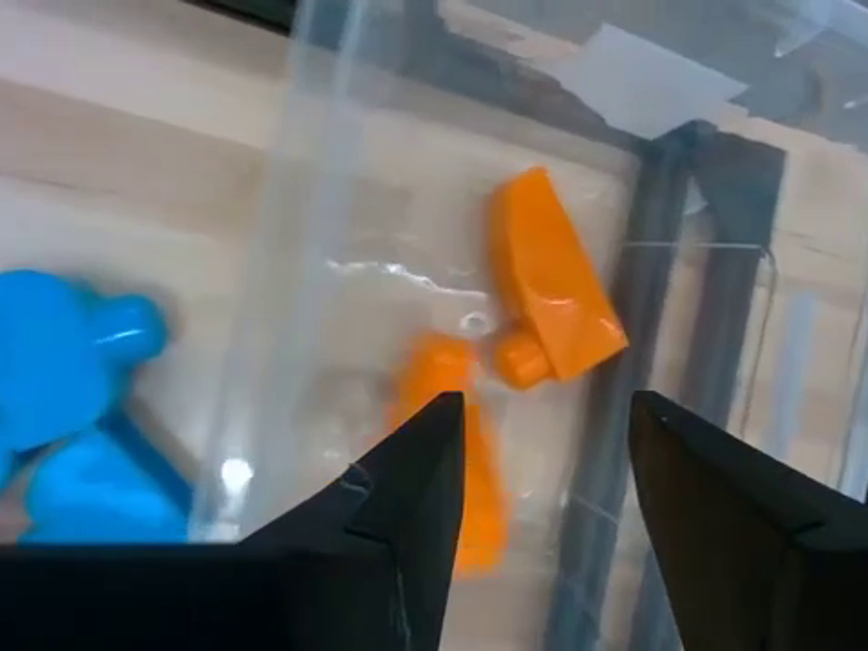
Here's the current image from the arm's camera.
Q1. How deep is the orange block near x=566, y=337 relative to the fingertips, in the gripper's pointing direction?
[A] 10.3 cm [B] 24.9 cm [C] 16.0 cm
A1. C

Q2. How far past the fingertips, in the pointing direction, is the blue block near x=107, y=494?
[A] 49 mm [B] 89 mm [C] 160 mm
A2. B

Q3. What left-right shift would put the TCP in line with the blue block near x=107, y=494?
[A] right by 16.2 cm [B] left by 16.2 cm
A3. B

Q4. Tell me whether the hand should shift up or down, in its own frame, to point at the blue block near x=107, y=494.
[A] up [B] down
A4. B

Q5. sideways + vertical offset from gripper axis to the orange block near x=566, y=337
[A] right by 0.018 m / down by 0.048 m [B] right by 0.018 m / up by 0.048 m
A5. A

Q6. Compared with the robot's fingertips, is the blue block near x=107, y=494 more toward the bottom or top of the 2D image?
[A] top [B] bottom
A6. B

